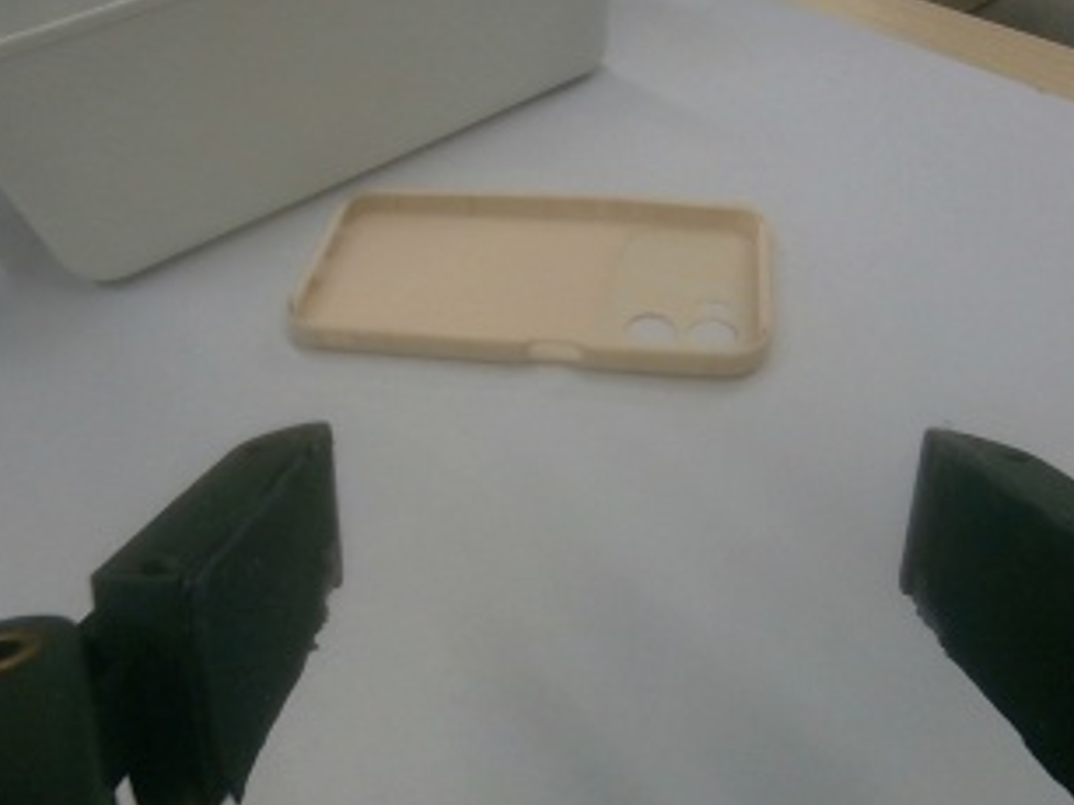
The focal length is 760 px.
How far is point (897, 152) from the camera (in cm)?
31.1
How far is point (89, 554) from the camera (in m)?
0.218
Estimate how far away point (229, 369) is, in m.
0.261
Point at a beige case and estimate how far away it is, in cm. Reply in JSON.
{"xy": [564, 281], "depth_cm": 27.7}
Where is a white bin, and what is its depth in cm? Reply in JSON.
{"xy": [159, 113], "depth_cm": 26.1}
